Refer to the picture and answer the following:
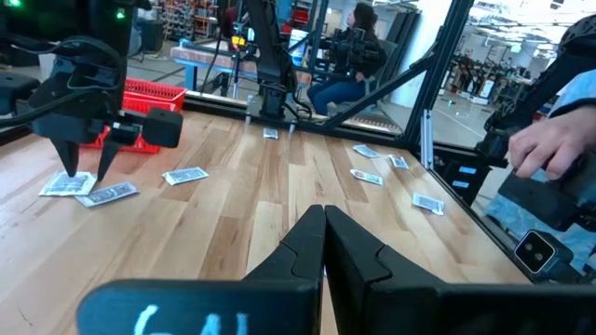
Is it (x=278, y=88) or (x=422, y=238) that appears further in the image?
(x=278, y=88)

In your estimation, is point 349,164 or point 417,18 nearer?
point 349,164

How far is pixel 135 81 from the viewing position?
0.661 m

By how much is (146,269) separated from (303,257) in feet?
0.913

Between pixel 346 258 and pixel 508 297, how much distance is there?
0.133 ft

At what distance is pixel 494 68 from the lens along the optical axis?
11.719 feet

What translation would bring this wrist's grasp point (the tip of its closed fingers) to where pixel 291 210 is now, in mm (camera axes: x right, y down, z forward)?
(-22, 39, 326)

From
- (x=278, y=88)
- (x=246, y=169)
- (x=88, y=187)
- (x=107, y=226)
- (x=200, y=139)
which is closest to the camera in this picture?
(x=107, y=226)

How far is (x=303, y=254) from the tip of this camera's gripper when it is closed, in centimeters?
4.3

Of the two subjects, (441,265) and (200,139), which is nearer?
(441,265)

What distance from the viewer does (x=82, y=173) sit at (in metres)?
0.404

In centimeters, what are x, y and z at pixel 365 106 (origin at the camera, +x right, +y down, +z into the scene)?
(16.4, -16.2, 76.0)

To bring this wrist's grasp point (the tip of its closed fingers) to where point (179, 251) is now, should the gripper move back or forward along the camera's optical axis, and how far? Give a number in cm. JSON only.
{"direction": "forward", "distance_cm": 20.8}

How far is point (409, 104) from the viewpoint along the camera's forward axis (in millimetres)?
832

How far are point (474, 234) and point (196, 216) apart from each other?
1.387ft

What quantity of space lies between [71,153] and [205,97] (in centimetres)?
48.1

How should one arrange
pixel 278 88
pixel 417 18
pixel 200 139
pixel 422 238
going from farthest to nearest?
1. pixel 417 18
2. pixel 278 88
3. pixel 200 139
4. pixel 422 238

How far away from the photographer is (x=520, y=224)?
162.6 centimetres

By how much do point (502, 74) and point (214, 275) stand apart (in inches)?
167.66

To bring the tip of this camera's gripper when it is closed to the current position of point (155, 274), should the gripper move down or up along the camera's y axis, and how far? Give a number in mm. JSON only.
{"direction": "down", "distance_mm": 80}

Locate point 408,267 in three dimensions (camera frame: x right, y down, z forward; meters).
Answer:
(0.023, 0.021, 0.064)

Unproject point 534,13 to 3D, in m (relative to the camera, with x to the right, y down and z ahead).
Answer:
(2.547, -1.713, 3.249)

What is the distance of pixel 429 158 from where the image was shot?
719 mm

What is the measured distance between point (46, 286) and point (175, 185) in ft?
0.648

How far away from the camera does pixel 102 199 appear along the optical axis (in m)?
0.363

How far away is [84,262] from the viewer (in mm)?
279

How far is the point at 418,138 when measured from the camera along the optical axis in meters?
0.785
